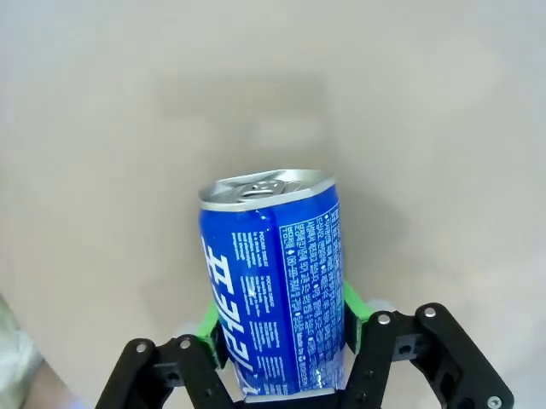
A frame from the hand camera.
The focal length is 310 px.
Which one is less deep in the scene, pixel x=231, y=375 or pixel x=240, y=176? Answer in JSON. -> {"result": "pixel x=240, y=176"}
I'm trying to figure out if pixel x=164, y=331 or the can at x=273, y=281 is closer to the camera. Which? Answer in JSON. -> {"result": "can at x=273, y=281"}
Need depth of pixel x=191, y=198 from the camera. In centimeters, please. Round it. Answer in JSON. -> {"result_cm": 15}
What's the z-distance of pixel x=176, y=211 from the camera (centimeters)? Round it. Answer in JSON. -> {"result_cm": 15}
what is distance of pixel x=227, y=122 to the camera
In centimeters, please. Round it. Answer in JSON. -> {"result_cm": 14}
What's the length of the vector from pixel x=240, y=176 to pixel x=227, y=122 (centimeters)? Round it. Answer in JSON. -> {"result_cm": 3}
